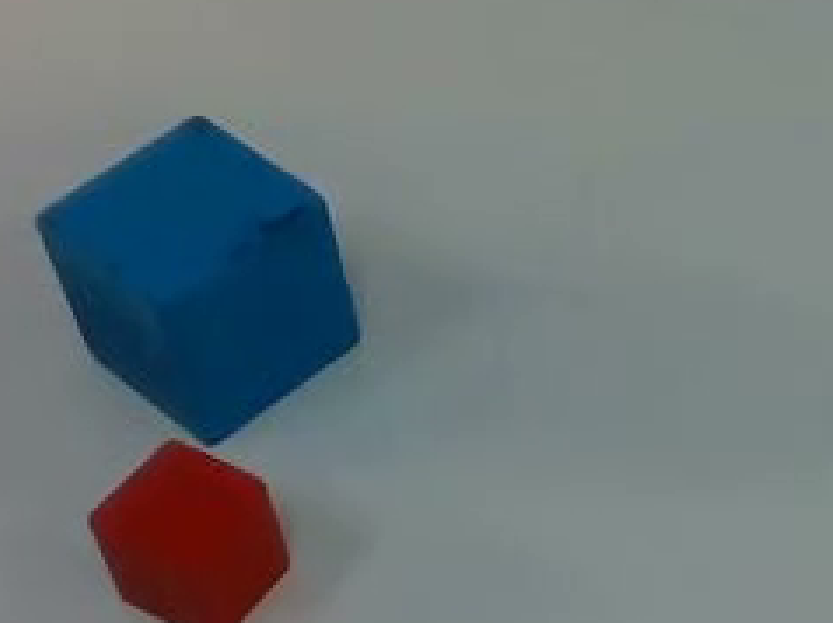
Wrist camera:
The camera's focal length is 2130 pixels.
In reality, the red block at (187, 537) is 1.6 inches wide.
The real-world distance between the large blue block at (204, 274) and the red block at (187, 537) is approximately 2.5 inches.
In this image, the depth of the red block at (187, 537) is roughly 18.4 inches.
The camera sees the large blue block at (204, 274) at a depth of 19.3 inches.
